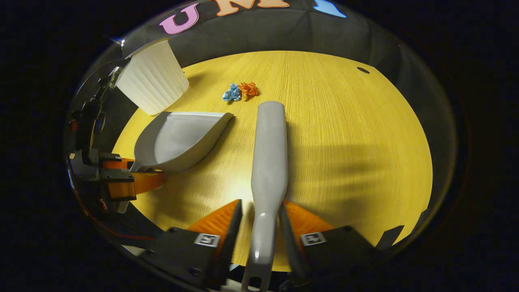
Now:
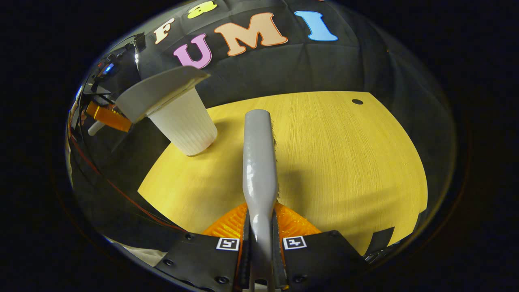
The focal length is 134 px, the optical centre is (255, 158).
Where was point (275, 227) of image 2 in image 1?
on the gripper
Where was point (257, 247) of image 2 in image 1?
on the gripper
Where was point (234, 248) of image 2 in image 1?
on the gripper
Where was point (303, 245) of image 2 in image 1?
on the gripper
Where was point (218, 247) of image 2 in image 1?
on the gripper
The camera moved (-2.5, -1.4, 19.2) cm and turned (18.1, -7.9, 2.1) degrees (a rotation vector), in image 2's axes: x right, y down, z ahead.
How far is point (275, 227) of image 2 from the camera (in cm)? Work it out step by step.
Match in image 1: it moves with the camera, so can't triangulate
Depth by eye ≈ 8.9 cm
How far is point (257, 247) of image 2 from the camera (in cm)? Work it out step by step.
Match in image 1: it moves with the camera, so can't triangulate
Depth by eye ≈ 8.2 cm
